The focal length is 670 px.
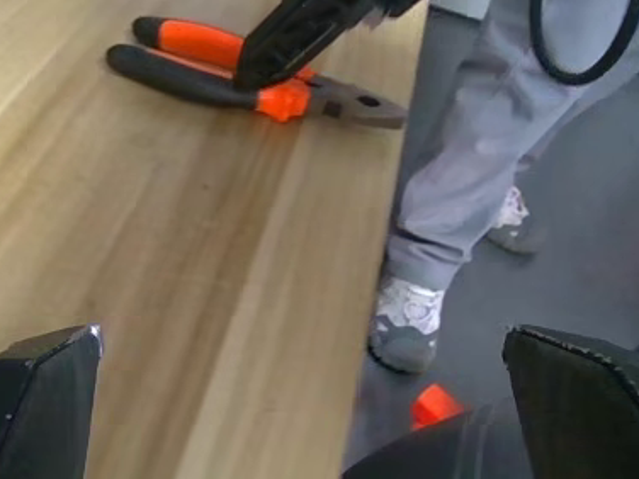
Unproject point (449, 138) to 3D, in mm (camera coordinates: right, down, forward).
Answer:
(188, -147, 1026)

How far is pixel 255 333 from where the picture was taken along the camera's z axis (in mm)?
286

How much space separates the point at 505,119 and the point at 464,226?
0.197m

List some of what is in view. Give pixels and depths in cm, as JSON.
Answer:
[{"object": "pliers", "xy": [197, 50], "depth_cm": 37.4}]

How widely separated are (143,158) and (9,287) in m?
0.102

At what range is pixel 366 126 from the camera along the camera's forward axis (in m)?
0.398

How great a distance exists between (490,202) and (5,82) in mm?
840

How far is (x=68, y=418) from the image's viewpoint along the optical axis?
84 millimetres

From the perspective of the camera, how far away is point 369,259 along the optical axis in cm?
32.8

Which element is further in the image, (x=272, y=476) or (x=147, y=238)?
(x=147, y=238)

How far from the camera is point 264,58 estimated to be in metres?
0.345

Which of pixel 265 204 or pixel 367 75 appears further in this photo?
pixel 367 75

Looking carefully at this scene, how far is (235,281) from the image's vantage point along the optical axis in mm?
301

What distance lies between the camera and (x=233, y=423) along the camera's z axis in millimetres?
256

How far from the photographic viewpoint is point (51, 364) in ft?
0.257

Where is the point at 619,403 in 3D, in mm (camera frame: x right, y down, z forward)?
(34, 19, 78)

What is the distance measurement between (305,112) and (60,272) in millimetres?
161

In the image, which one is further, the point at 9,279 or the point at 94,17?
the point at 94,17
